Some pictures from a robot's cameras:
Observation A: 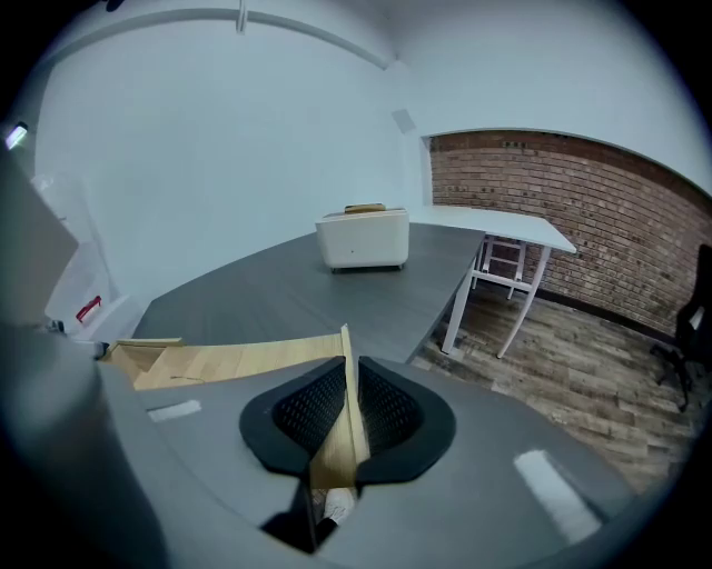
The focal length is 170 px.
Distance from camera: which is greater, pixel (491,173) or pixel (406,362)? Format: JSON {"answer": "pixel (491,173)"}
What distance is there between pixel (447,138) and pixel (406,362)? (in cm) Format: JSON {"answer_cm": 182}
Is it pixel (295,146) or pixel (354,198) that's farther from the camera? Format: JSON {"answer": "pixel (354,198)"}
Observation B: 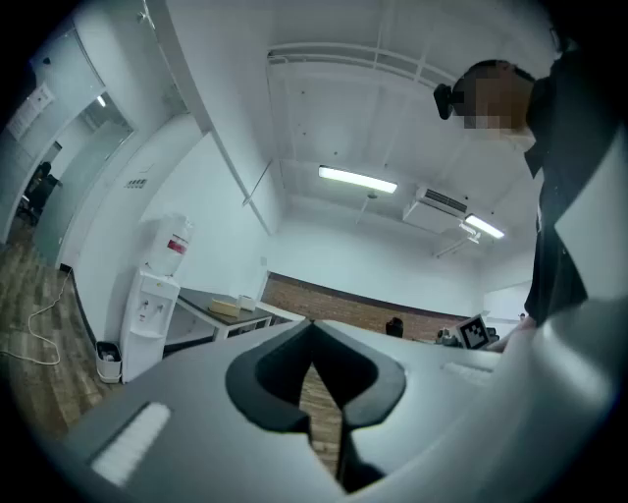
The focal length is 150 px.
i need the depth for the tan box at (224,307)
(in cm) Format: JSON {"answer_cm": 100}
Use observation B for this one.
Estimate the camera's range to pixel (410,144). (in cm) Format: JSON {"answer_cm": 165}
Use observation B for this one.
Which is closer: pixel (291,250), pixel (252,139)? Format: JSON {"answer": "pixel (252,139)"}
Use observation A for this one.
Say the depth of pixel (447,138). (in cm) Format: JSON {"answer_cm": 110}
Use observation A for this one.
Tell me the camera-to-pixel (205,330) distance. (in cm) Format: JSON {"answer_cm": 27}
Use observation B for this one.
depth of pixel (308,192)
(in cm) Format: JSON {"answer_cm": 311}
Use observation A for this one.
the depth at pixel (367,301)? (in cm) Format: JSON {"answer_cm": 30}
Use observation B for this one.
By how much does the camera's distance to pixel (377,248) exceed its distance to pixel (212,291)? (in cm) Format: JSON {"answer_cm": 142}
